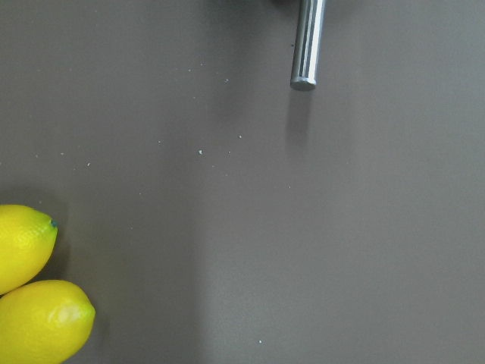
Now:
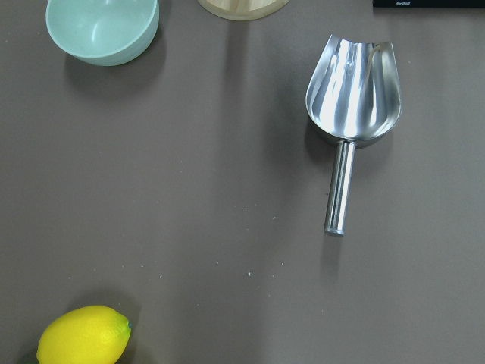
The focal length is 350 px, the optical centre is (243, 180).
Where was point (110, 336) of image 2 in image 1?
[26, 237]
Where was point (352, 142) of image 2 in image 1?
out of view
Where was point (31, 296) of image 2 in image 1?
out of view
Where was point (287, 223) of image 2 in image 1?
[244, 85]
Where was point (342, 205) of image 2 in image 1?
[313, 45]
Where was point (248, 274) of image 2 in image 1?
[199, 152]
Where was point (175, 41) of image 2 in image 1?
out of view
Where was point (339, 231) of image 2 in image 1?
[310, 80]
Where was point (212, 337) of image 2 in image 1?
[161, 228]
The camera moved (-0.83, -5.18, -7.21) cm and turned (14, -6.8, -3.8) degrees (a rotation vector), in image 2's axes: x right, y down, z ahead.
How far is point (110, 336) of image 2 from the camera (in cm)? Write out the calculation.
In image 1: (26, 237)
Lens distortion: small
Without the rotation = (26, 237) rotated by (-14, 6.8, 3.8) degrees = (62, 310)
Parallax in x = 62 - 110 = -48 px
Pixels from centre = 62 - 243 = -181 px
Depth = (focal length · move right - pixels from centre · move ahead) / parallax = (350 · (-0.83) - (-181) · (-7.21)) / (-48) = (-290.5 - 1305.01) / (-48) = -1595.51 / (-48) = 33.2 cm
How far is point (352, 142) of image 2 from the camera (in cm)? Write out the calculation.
In image 1: out of view, so can't triangulate
Estimated depth ≈ 34.6 cm
